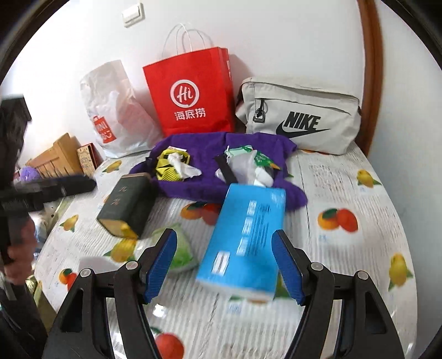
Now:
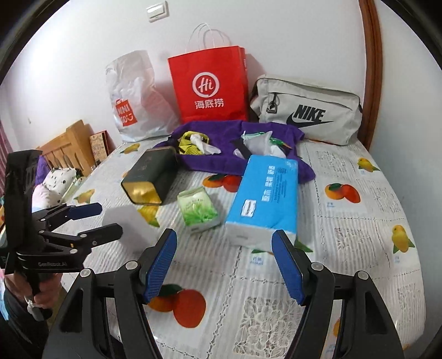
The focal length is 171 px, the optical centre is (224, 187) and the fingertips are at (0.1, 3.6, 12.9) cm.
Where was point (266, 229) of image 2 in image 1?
[240, 288]
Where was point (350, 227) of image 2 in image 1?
[343, 264]
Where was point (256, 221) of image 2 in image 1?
[229, 279]
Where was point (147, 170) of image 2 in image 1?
[120, 205]
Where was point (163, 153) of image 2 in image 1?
[137, 182]
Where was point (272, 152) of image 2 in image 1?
[256, 177]
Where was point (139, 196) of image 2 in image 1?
[117, 230]
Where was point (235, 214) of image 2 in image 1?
[206, 269]
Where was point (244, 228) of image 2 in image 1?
[216, 287]
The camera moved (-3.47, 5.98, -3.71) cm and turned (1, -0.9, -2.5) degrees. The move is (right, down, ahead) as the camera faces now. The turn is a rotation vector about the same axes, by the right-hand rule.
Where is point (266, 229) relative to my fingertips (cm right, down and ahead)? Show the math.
Match in image 1: (240, 288)
Lens distortion: too large to triangulate
Estimated depth ~ 18.9 cm
Right of the camera ~ 4.8 cm
Down from the camera ~ 4.8 cm
From the fingertips = (right, down, depth) - fingertips = (4.8, 4.8, 18.9) - (0.1, 3.6, 12.9) = (4.7, 1.2, 6.0) cm
Between the fingers? no
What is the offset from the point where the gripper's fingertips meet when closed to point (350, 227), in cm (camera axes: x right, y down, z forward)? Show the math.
Match in image 1: (343, 264)
Lens distortion: too large to triangulate
Estimated depth ~ 22.3 cm
Right of the camera ~ 21.0 cm
Down from the camera ~ 6.7 cm
From the fingertips = (right, down, depth) - fingertips = (21.0, 6.7, 22.3) - (0.1, 3.6, 12.9) = (20.9, 3.1, 9.4) cm
Between the fingers? no
